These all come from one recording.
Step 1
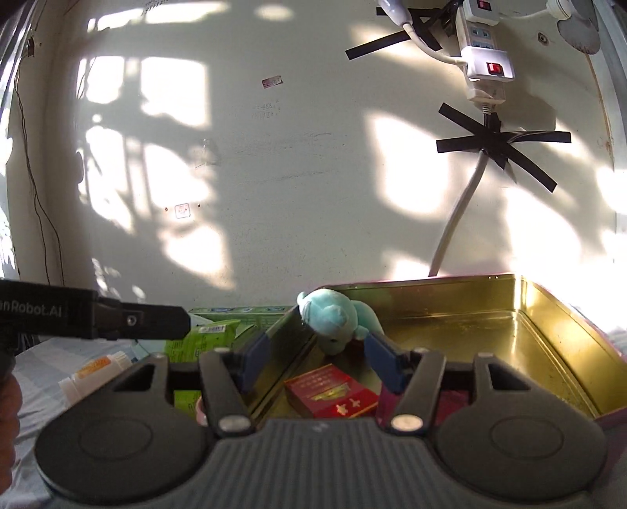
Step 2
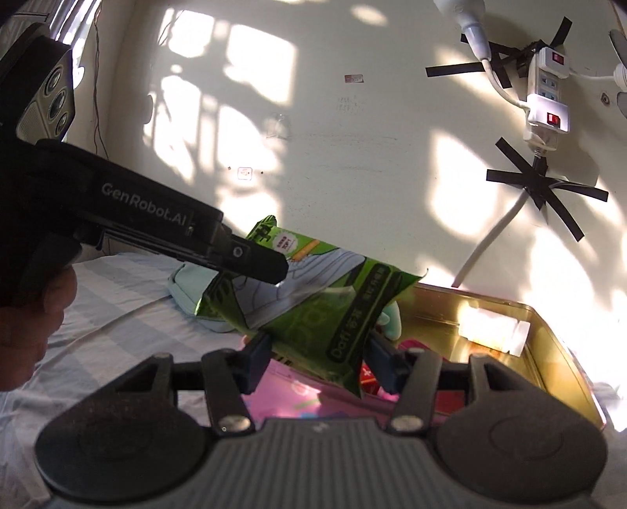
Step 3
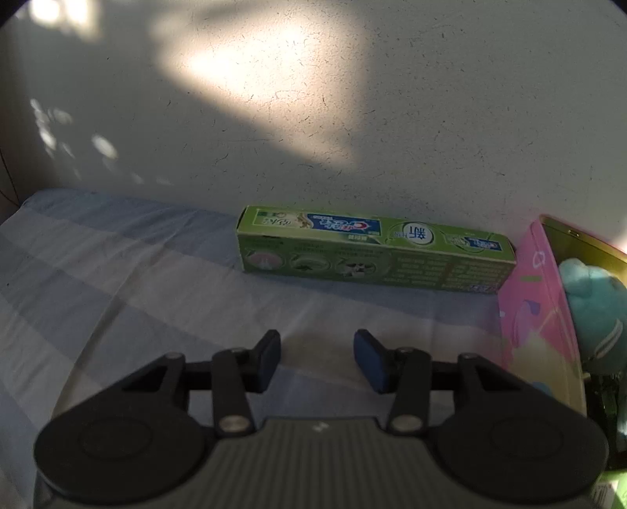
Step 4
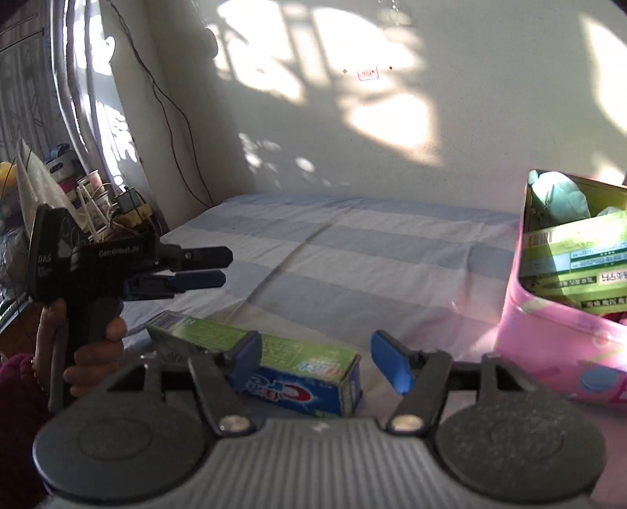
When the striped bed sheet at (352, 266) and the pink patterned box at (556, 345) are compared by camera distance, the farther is the striped bed sheet.
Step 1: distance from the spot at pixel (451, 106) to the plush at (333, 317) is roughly 0.322 metres
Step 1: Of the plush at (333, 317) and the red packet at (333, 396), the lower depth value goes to the red packet.
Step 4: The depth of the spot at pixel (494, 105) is 0.294 metres.
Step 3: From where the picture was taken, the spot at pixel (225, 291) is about 0.138 metres away.
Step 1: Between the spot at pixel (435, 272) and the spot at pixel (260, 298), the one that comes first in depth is the spot at pixel (435, 272).
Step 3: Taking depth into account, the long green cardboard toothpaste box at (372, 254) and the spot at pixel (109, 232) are 0.178 metres apart.
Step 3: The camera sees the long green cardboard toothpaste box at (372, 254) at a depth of 0.139 metres.
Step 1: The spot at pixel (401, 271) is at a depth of 0.406 metres.
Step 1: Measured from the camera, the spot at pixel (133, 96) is 0.416 metres away.
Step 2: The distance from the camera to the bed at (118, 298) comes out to 0.411 metres.
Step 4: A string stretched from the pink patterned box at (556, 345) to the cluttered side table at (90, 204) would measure 1.021 metres.
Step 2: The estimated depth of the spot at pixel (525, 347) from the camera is 0.347 metres.
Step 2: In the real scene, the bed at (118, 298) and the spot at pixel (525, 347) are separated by 0.660 metres, point to point.
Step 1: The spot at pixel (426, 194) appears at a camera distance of 0.370 metres.
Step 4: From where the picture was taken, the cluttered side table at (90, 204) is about 0.663 metres away.
